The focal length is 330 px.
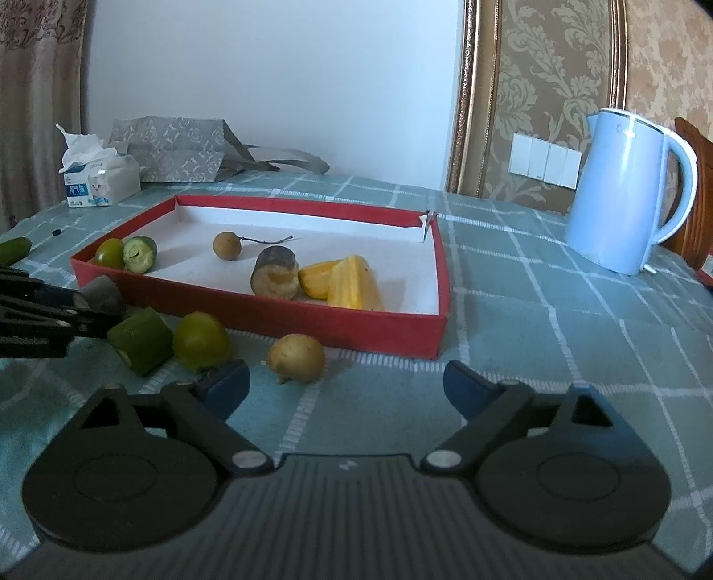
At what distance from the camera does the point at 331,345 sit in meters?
0.208

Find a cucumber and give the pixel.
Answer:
(14,250)

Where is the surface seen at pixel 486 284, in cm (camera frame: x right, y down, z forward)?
(13.5, 0.2, 30.0)

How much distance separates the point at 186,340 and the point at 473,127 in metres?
0.658

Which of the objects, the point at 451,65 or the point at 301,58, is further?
the point at 301,58

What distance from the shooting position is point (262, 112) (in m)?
0.759

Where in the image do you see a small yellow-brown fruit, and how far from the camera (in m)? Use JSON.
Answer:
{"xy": [297, 357], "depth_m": 0.172}

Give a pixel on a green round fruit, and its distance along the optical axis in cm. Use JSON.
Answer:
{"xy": [201, 340], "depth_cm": 17.0}

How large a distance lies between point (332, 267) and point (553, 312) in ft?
0.679

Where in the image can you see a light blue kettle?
(628, 192)

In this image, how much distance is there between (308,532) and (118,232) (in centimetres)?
34.9

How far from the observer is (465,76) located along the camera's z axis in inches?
21.52

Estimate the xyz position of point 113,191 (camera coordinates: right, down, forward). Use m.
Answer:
(-0.395, -0.156, 0.449)

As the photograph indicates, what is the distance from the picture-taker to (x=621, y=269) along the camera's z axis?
358 mm

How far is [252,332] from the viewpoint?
0.700ft

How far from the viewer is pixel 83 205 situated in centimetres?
45.1

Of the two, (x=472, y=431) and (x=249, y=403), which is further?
(x=249, y=403)

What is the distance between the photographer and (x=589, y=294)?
299mm

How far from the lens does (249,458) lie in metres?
0.057

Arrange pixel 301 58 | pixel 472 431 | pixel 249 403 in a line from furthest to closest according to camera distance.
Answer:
pixel 301 58 > pixel 249 403 > pixel 472 431

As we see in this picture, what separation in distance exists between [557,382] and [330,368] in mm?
156

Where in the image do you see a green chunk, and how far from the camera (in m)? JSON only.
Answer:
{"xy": [141, 341], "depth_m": 0.162}
